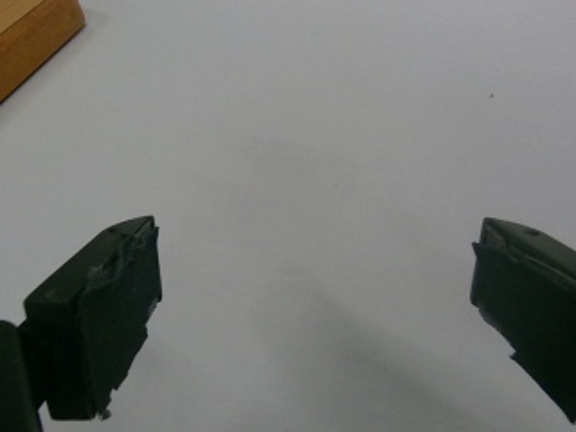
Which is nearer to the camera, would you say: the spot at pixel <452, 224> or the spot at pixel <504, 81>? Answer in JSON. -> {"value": "spot at pixel <452, 224>"}
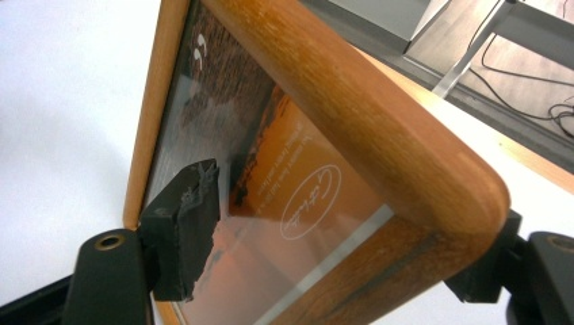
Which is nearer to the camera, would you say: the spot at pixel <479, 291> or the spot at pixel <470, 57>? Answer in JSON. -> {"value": "spot at pixel <479, 291>"}
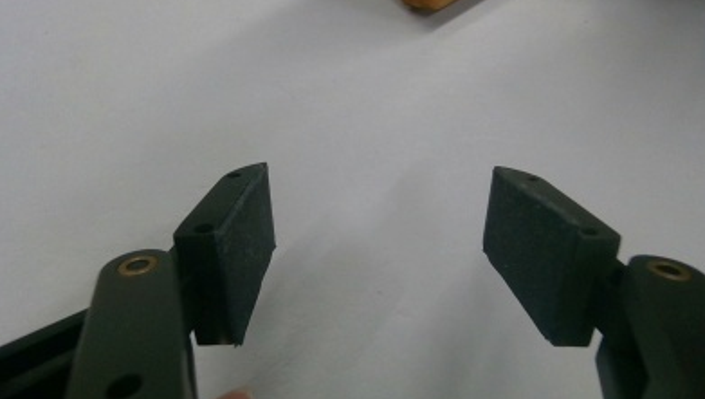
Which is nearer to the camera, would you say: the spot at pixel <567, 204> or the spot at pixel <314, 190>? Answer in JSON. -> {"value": "spot at pixel <567, 204>"}
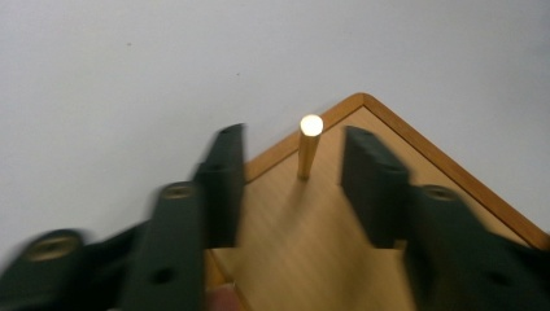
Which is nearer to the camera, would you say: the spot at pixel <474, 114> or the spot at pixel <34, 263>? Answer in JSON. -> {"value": "spot at pixel <34, 263>"}
